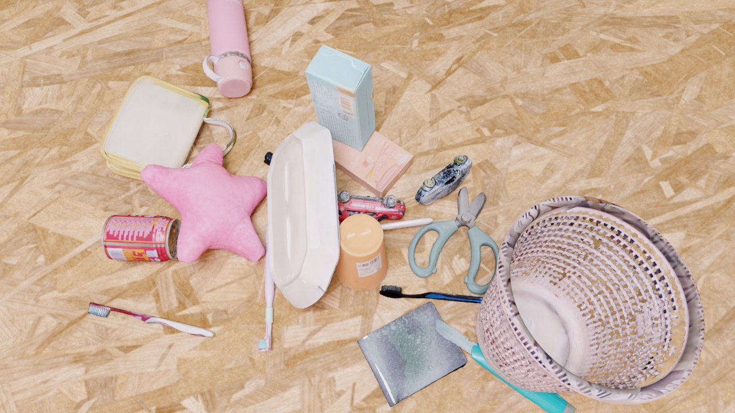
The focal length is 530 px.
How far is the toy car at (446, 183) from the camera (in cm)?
79.9
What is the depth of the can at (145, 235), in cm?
75.7
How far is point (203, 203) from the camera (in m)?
0.727
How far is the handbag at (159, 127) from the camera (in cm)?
84.1
